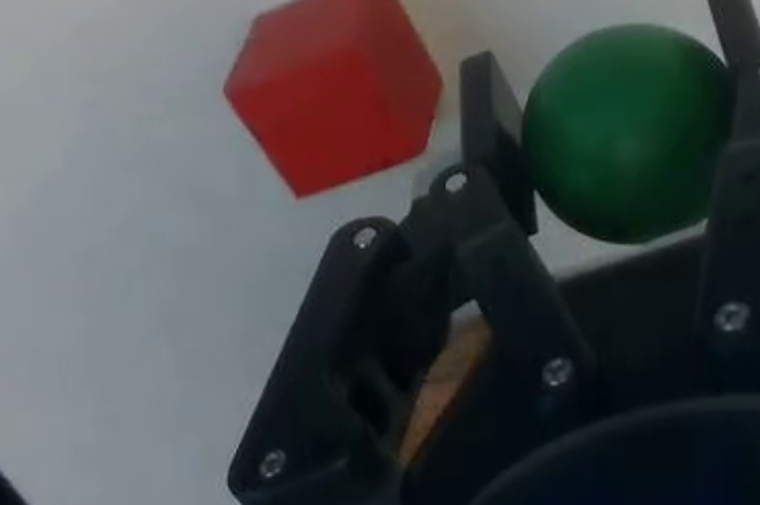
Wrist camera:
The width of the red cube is 0.07 m.
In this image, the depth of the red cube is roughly 0.39 m.
